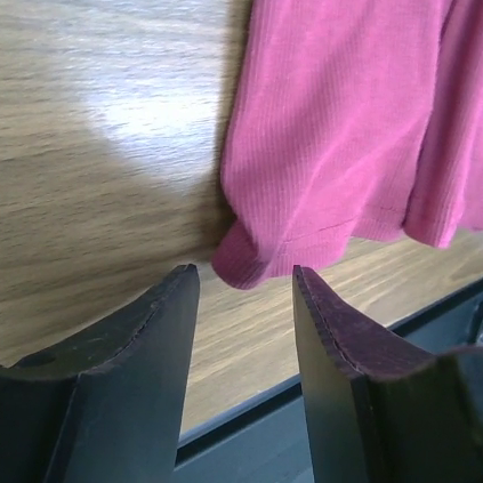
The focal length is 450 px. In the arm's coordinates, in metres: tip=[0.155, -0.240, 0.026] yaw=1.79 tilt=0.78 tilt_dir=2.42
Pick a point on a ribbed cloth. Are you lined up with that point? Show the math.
Ribbed cloth: pixel (387, 53)
Where the gripper would land, going straight down: (233, 266)
Offset right in the picture ≈ 0.069 m
Offset up in the picture ≈ 0.065 m
Picture right, in the arm's axes = (cos(yaw), sin(yaw)) = (cos(1.79), sin(1.79)) = (-0.217, 0.976)
Picture up, in the arm's axes = (-sin(yaw), cos(yaw)) = (-0.976, -0.217)
Move = offset right · picture right + offset up · picture up = 0.069 · (-0.217, 0.976) + 0.065 · (-0.976, -0.217) = (-0.078, 0.053) m
New position = tip + move = (0.155, -0.240) + (-0.078, 0.053) = (0.077, -0.187) m
Distance to move = √((-0.078)² + 0.053²) = 0.094 m
Lined up (within 0.02 m)? 0.094 ≥ 0.02, so no
